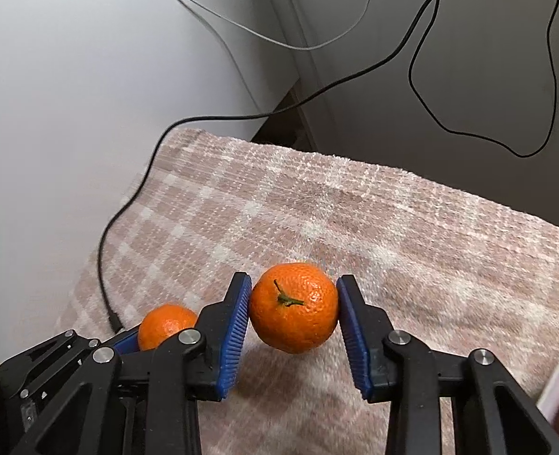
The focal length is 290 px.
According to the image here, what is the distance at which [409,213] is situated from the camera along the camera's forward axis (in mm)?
162

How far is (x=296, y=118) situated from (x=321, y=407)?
55.1 cm

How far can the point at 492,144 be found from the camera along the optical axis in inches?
14.18

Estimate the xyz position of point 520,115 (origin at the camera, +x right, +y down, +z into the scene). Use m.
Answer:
(0.343, -0.153, 0.285)

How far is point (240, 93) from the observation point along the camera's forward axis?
0.386 metres

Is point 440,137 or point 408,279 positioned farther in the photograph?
point 440,137

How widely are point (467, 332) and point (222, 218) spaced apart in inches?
6.89

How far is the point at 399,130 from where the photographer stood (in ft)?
1.516

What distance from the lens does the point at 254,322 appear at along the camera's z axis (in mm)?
112

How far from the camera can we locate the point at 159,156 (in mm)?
278

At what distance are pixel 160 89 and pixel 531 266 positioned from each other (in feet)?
1.208

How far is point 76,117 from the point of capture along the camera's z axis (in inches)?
8.47

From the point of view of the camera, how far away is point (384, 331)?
84 millimetres

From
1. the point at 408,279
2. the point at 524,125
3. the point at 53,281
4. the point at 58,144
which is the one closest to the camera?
the point at 408,279

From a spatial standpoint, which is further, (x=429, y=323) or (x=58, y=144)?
(x=58, y=144)

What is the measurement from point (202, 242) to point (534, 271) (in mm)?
219

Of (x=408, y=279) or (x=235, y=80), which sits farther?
(x=235, y=80)

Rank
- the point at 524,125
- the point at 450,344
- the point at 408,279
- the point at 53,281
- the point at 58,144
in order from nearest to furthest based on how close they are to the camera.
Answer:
the point at 450,344 → the point at 408,279 → the point at 58,144 → the point at 53,281 → the point at 524,125

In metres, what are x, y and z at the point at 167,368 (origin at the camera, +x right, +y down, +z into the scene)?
(-0.030, 0.038, 0.067)

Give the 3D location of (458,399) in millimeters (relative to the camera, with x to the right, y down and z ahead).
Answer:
(52, 53, 63)

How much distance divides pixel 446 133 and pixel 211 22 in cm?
39.5

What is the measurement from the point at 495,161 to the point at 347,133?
0.955ft

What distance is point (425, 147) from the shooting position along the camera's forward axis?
17.99 inches
